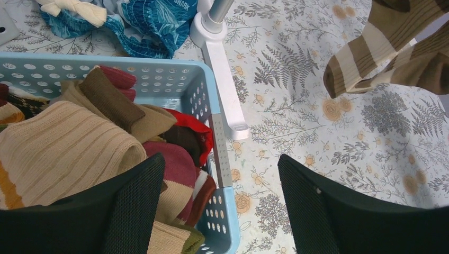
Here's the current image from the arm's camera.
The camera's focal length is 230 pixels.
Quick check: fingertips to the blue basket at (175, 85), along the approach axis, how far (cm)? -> 15.0cm
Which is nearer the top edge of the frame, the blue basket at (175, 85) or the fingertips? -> the blue basket at (175, 85)
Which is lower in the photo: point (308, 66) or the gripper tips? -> the gripper tips
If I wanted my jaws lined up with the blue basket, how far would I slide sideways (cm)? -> left by 6.3cm
